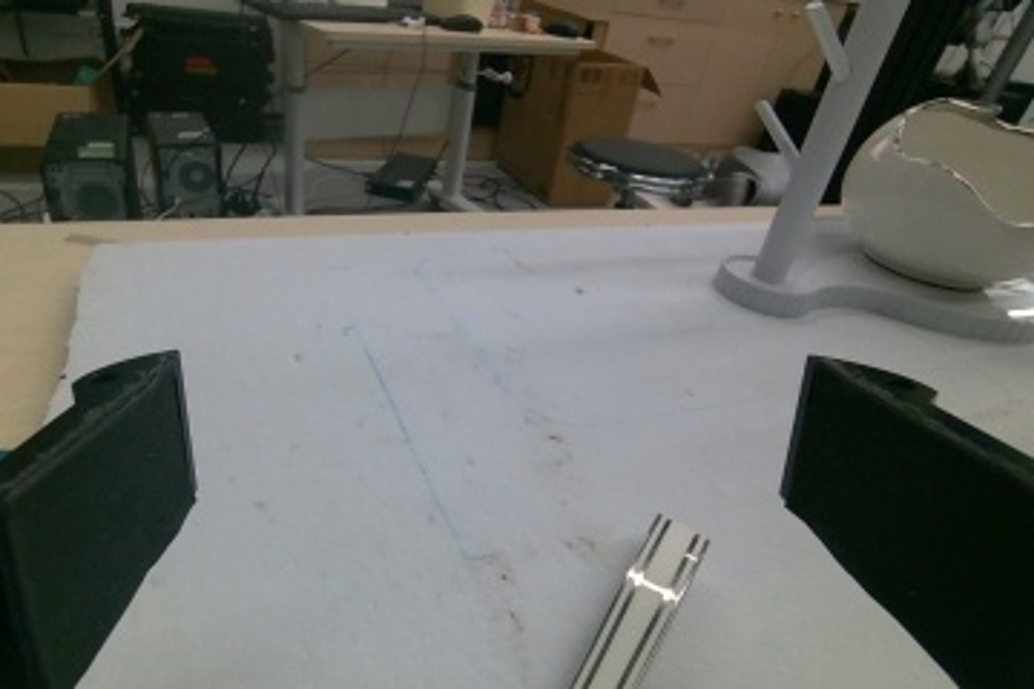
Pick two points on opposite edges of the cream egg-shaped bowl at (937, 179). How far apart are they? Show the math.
True size ≈ 12.4 cm
Opposite edges: (937, 101), (937, 282)
Apparent size = 282 − 101 = 181 px
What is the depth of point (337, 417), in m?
0.259
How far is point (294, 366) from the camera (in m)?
0.286
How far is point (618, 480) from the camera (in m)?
0.245
